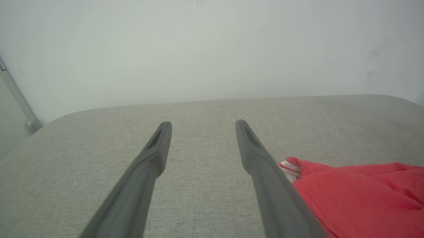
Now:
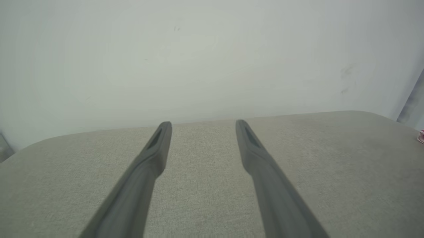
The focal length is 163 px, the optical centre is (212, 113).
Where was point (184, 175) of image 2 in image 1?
[213, 146]
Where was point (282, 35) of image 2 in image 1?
[310, 10]
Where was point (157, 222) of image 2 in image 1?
[192, 186]
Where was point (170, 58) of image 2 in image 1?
[191, 34]
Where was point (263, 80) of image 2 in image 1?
[286, 59]
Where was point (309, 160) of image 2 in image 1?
[336, 137]
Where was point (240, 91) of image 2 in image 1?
[261, 70]
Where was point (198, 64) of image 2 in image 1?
[219, 41]
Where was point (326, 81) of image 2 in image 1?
[352, 62]
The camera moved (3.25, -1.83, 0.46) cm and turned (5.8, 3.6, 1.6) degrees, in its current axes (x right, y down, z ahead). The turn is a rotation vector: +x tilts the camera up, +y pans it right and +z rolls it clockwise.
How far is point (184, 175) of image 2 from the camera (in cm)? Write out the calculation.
Match in image 1: (213, 146)
Lens distortion: small
With the camera's turn undone = (213, 146) rotated by (-5.8, -3.6, -1.6) degrees = (204, 164)
Shift in x = 204 - 184 = 20 px
Pixels from centre = 204 - 212 = -8 px
Depth = (focal length * move right - pixels from centre * move ahead) / shift = (163 * 3.25 - (-8) * 0.46) / 20 = (529.75 - (-3.68)) / 20 = 533.43 / 20 = 26.7 cm
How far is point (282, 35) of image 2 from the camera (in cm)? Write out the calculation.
Match in image 1: (310, 10)
Lens distortion: small
With the camera's turn undone = (310, 10) rotated by (-5.8, -3.6, -1.6) degrees = (289, 32)
Shift in x = 289 - 282 = 7 px, too small to triangulate
Estimated depth: about 58.5 cm
